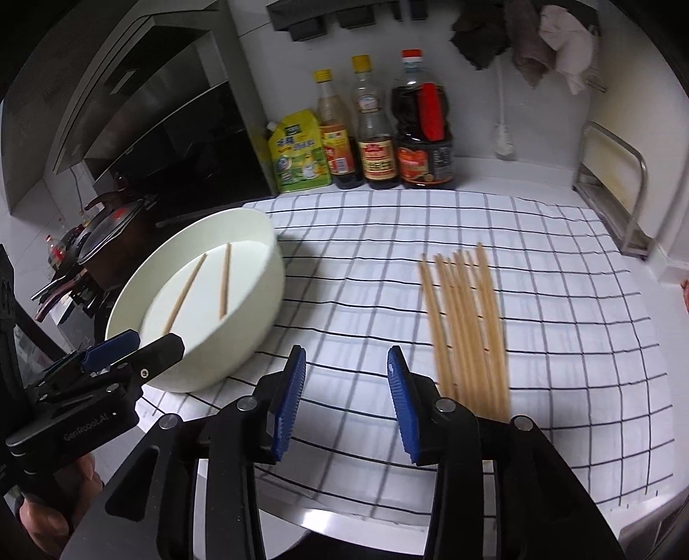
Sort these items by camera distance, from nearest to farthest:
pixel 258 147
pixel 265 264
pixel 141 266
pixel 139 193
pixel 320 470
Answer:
1. pixel 320 470
2. pixel 265 264
3. pixel 141 266
4. pixel 258 147
5. pixel 139 193

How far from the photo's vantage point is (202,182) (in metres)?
0.559

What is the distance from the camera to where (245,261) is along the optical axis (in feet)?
1.202

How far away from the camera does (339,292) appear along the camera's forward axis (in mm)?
317

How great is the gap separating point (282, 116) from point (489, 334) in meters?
0.565

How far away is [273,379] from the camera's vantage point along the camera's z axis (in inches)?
3.76

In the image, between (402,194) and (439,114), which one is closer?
(439,114)

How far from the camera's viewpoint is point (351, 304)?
0.302m

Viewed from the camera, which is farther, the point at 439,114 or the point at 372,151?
the point at 372,151

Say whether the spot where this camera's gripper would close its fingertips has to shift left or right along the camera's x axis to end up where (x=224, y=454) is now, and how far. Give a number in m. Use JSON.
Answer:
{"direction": "left", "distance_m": 0.034}

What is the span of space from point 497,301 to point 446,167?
25.7 cm

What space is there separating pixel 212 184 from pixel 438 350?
0.620m

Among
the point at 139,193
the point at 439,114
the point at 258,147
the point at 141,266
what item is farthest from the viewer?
the point at 139,193

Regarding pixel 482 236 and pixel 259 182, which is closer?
pixel 482 236

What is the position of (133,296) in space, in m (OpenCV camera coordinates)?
(-0.348, 0.004, 0.331)

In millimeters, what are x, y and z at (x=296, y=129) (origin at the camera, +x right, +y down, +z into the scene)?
(-107, -352, 483)

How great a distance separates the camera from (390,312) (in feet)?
0.928

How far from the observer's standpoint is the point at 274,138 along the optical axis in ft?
1.638

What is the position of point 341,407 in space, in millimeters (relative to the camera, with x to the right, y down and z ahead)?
(-4, 102, 222)

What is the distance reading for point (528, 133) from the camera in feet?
1.151

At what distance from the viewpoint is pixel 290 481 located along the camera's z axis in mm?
176

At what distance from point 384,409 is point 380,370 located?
0.127 feet

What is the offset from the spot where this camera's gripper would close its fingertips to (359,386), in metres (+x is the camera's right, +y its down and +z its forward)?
(0.011, 0.048, 0.104)

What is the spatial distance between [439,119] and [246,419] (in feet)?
1.414

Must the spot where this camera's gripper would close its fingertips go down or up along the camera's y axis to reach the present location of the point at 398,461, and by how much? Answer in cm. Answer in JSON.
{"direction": "down", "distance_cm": 9.7}

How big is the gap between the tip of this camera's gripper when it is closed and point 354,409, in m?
0.112

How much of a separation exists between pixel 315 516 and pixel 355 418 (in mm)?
95
